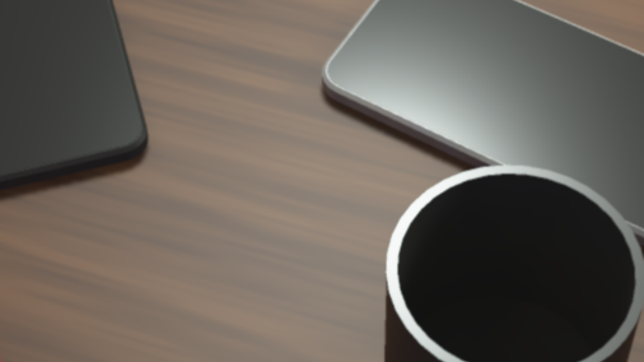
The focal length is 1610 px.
<question>does the phone seen at x=26, y=37 sit further than 140 centimeters away from the lens</question>
<answer>no</answer>
<question>Find out if the point at x=461, y=347 is farther than 30 centimeters from the camera</question>
<answer>yes</answer>
<question>Work out how far the point at x=61, y=267 is from the camera's viewpoint.</question>
<answer>55.8 centimeters</answer>
<question>Straight-line distance, the phone seen at x=26, y=37 to the point at x=628, y=184?</question>
<answer>23.0 centimeters</answer>
<question>Using depth, how far is the point at x=61, y=267 from the point at x=461, y=347?</question>
<answer>14.1 centimeters</answer>
<question>Depth reading at the point at x=628, y=184?</question>
<answer>56.4 centimeters</answer>
<question>Please tell me the depth of the point at x=634, y=219 as seen from the camera.</question>
<answer>55.5 centimeters</answer>
<question>How much is the distance from the point at x=301, y=334 to the point at x=634, y=219?</question>
<answer>12.2 centimeters</answer>
